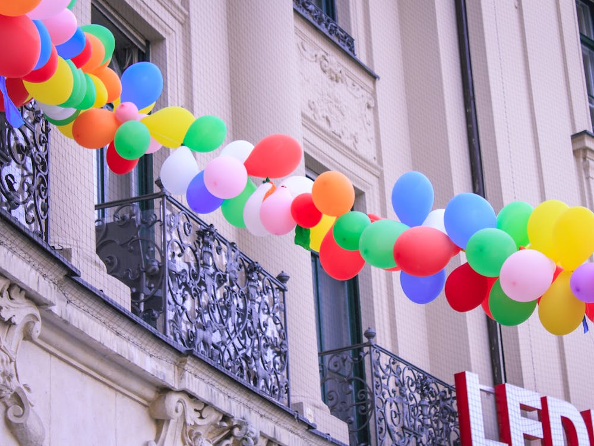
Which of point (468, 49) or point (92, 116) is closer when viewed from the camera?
point (92, 116)

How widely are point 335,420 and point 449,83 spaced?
15.5 ft

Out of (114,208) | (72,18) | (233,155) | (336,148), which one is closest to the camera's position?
(72,18)

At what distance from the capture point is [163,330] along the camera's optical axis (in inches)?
320

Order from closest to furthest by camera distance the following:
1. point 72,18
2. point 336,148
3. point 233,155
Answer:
point 72,18 < point 233,155 < point 336,148

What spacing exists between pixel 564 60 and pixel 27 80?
1104 centimetres

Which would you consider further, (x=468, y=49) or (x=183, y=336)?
(x=468, y=49)

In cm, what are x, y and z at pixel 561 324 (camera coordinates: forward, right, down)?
(624, 121, 46)

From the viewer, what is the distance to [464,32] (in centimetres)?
1455

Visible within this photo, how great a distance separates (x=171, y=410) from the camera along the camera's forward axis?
799 cm

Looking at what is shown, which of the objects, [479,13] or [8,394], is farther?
[479,13]

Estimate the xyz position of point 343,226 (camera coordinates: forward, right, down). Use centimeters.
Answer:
(671, 23, 2)

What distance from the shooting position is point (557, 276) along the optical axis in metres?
6.31

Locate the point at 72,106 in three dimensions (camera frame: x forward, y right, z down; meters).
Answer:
(6.45, -1.06, -0.55)

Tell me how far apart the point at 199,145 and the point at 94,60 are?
0.70 meters

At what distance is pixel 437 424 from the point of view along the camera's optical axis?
11686 millimetres

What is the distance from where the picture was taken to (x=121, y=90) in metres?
7.04

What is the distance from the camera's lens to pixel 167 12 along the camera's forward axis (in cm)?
1062

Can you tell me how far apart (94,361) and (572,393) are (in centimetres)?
724

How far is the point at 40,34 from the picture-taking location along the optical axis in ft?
18.8

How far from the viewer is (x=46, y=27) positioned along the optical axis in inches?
233

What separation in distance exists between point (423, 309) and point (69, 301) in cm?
645

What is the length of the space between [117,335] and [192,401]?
3.06 feet
